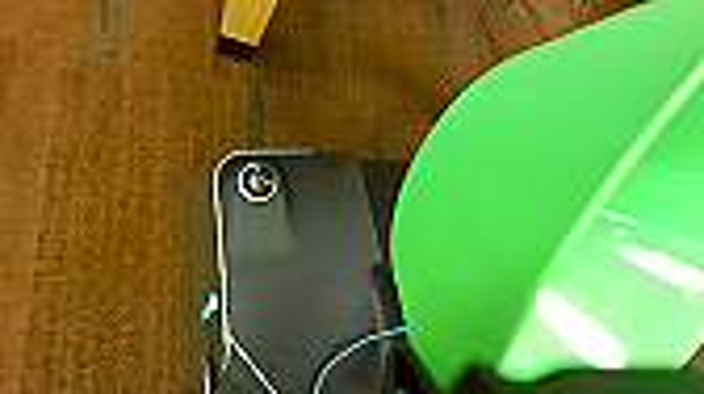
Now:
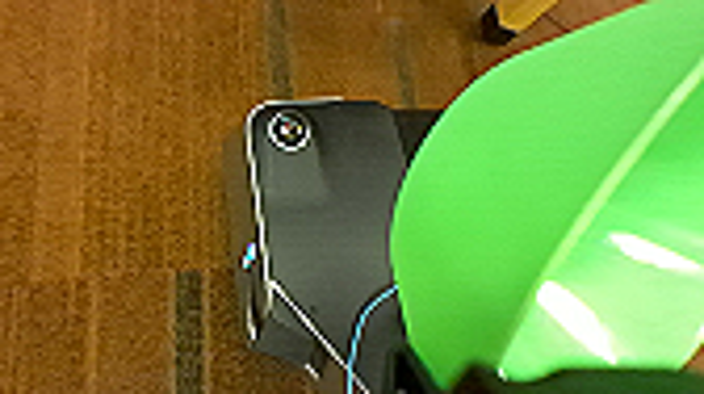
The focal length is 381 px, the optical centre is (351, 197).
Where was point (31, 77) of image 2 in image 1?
out of view
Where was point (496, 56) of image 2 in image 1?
hidden
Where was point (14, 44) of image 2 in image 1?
out of view
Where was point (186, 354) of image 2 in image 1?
out of view
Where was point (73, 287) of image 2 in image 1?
out of view
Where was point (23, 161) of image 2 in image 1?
out of view
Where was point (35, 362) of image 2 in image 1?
out of view
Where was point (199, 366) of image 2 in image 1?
out of view
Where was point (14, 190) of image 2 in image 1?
out of view
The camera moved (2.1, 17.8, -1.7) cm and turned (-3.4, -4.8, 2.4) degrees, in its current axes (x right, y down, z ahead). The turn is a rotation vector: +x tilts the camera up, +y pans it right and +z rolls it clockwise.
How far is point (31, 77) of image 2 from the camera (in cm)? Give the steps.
Same point in image 1: out of view, so can't triangulate
Depth by eye ≈ 70.3 cm
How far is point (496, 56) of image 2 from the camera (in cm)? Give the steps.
Same point in image 1: hidden, so can't triangulate
Depth by eye ≈ 117.0 cm
